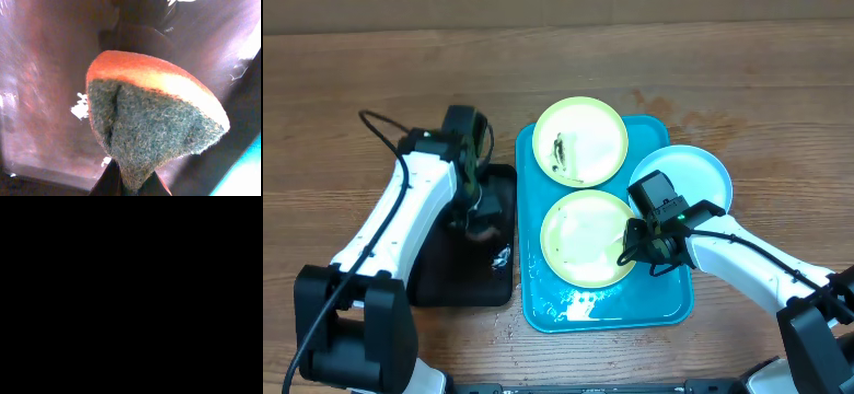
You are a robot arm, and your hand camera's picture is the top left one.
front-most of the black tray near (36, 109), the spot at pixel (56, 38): the spot at pixel (56, 38)
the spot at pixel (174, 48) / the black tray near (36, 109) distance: 11.4 cm
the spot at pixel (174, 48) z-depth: 11.2 cm
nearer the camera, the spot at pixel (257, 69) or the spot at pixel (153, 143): the spot at pixel (153, 143)
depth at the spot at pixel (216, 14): 10.1 cm
